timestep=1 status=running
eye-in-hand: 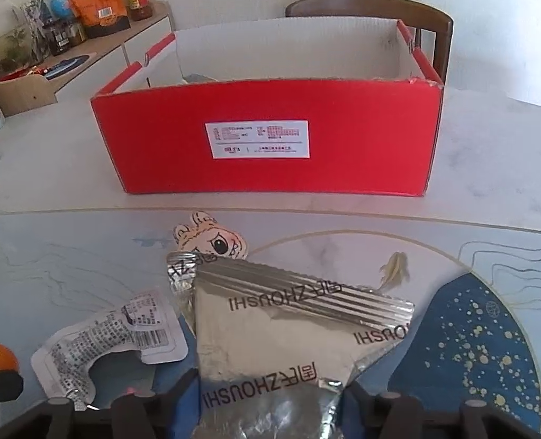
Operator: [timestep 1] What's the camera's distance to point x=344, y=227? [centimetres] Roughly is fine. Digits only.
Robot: 30
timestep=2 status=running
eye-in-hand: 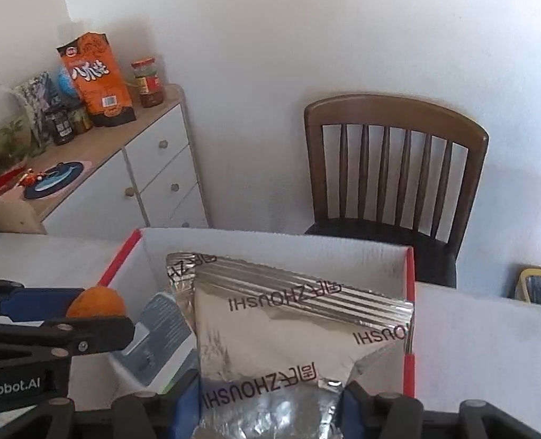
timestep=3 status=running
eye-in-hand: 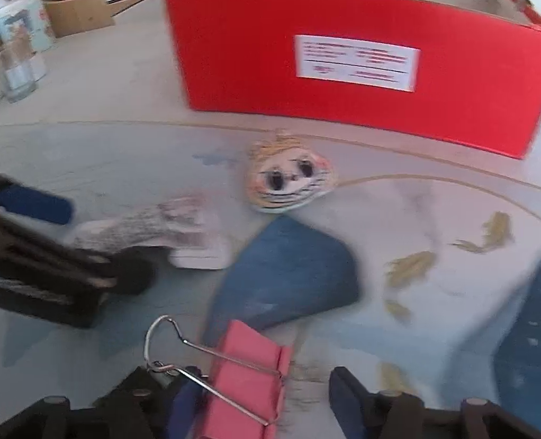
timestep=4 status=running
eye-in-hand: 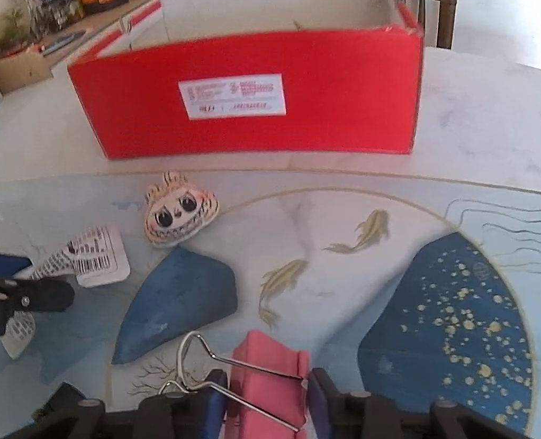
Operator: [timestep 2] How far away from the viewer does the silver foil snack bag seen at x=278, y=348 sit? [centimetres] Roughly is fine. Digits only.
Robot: 13
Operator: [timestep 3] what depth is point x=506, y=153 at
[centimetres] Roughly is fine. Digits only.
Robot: 26
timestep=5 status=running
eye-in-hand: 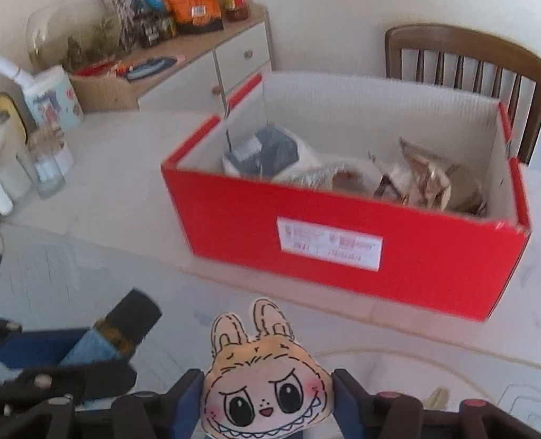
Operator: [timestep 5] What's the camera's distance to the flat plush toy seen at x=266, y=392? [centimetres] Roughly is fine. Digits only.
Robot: 11
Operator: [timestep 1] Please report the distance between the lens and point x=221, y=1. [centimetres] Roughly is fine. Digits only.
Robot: 105
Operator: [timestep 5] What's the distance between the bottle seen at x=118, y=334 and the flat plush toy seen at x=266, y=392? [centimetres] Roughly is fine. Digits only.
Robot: 7
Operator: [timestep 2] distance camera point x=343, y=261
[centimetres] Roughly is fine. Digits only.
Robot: 36
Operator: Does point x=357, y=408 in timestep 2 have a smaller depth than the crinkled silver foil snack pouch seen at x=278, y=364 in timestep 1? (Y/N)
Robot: Y.
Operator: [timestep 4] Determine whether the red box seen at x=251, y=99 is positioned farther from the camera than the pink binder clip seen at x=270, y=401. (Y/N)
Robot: Y.
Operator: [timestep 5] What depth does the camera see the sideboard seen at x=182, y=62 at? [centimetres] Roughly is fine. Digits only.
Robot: 80
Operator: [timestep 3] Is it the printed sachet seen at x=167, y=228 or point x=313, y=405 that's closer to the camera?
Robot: point x=313, y=405
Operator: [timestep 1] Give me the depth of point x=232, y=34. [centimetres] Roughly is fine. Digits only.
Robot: 44
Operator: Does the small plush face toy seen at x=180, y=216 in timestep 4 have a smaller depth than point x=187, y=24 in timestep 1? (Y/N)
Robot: Y.
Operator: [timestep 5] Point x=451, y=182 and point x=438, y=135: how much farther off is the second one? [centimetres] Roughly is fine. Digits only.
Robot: 6
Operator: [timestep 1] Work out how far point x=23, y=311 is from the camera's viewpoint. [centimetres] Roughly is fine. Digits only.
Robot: 27
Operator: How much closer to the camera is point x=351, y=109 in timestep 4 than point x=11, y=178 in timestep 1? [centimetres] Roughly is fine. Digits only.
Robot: 17
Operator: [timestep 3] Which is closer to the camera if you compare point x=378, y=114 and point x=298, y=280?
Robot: point x=298, y=280
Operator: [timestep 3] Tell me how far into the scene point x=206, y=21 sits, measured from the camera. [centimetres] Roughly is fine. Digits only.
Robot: 26
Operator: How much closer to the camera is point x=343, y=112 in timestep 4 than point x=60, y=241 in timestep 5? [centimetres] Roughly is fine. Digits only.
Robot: 15
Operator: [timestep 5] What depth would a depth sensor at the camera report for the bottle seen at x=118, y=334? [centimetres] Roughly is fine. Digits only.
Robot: 15
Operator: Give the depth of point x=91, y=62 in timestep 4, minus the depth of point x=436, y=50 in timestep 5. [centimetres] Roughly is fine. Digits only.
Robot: -62
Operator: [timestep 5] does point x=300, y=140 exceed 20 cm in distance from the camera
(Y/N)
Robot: Y.
